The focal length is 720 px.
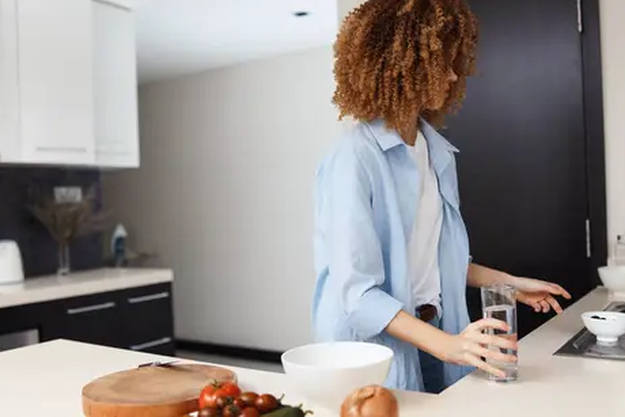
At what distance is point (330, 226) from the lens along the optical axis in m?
1.38

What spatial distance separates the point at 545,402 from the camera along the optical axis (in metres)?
1.16

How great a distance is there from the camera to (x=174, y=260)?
614 cm

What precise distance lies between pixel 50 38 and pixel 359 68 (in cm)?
248

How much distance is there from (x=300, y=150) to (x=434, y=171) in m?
3.67

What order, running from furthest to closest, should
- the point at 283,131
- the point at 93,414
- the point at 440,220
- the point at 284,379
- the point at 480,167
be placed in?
the point at 283,131 → the point at 480,167 → the point at 440,220 → the point at 284,379 → the point at 93,414

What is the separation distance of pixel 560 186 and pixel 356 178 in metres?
1.38

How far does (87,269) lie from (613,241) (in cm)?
292

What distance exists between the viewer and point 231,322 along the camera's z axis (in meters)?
5.75

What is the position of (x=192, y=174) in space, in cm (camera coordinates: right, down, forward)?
(-100, -28, 597)

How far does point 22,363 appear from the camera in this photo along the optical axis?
63.7 inches

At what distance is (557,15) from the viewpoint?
2.51 m

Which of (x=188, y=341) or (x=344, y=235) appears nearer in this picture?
(x=344, y=235)

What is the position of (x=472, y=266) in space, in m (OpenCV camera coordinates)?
(0.41, 0.15, 1.85)

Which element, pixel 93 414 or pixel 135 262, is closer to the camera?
pixel 93 414

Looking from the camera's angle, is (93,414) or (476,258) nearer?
(93,414)

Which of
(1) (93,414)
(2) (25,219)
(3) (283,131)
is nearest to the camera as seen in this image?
(1) (93,414)

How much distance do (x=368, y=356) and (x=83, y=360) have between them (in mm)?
733

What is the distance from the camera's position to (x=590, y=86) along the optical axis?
8.08ft

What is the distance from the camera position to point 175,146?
20.0ft

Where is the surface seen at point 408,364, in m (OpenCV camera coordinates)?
(0.20, 0.33, 1.52)

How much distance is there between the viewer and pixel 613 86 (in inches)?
95.9

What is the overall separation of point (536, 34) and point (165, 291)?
232cm
